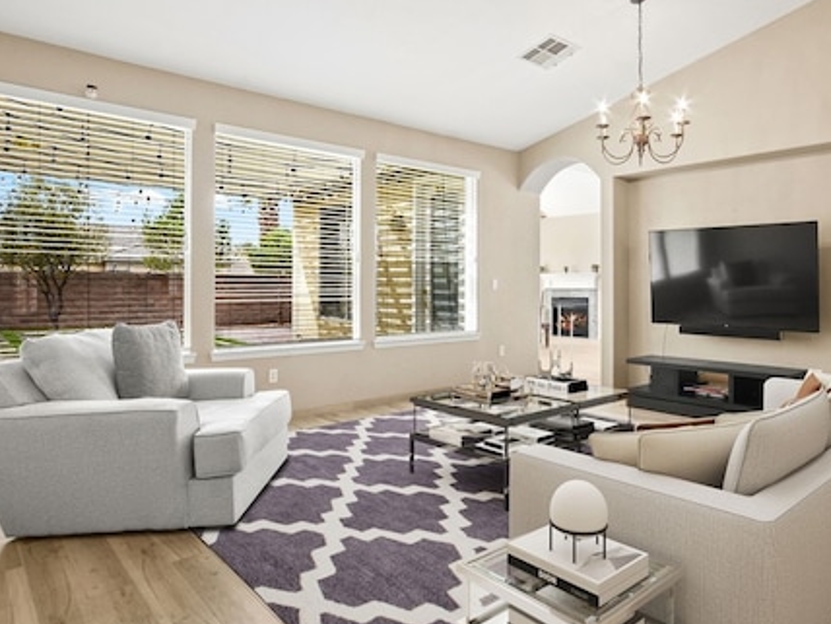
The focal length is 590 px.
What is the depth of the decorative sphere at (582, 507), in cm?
136.8
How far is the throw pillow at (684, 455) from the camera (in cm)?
170.3
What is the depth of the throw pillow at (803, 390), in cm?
255.4
